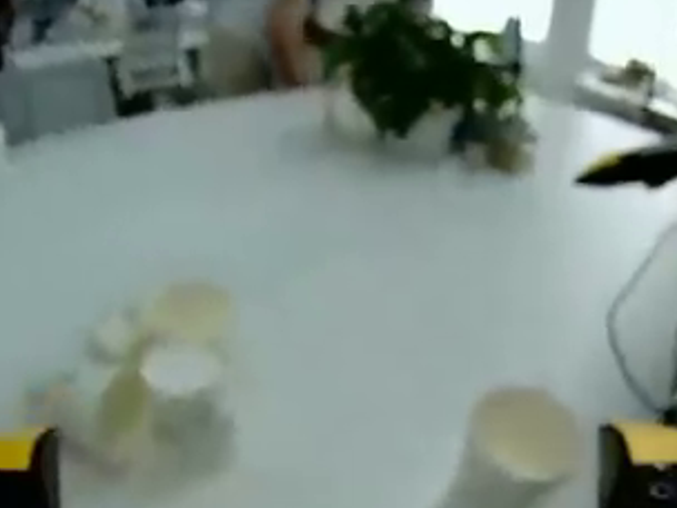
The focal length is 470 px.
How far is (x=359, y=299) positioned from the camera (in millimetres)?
524

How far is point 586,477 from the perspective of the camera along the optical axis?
329 mm

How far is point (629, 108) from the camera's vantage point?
302.1cm

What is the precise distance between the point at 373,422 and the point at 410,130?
0.782m

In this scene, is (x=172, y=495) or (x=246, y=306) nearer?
(x=172, y=495)

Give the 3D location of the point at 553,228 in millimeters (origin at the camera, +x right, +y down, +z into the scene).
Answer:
(363, -40, 746)

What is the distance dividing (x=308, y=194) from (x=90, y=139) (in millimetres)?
591

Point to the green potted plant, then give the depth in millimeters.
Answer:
(413, 76), 914 millimeters

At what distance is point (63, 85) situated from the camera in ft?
3.619

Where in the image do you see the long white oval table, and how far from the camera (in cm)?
(290, 241), 62.5 cm

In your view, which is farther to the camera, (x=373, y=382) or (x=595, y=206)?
(x=595, y=206)

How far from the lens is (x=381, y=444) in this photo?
13.77 inches

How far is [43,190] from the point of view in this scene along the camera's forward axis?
709mm

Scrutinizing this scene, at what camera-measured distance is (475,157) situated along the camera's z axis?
3.185ft

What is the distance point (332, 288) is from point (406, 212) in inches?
10.09

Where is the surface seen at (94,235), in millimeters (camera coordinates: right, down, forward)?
(-336, -24, 597)

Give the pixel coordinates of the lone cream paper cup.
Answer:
[519,442]

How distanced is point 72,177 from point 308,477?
2.359 feet

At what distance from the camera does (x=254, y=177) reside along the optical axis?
32.89 inches

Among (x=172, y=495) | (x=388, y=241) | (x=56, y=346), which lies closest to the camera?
(x=172, y=495)
